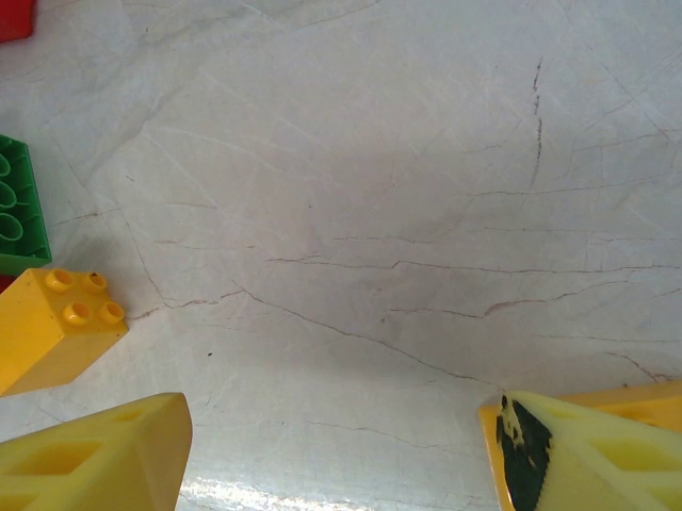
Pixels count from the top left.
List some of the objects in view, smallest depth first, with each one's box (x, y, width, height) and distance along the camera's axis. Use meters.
1. yellow toy block: [478, 381, 204, 130]; 0.109 m
2. yellow toy block: [0, 269, 128, 127]; 0.148 m

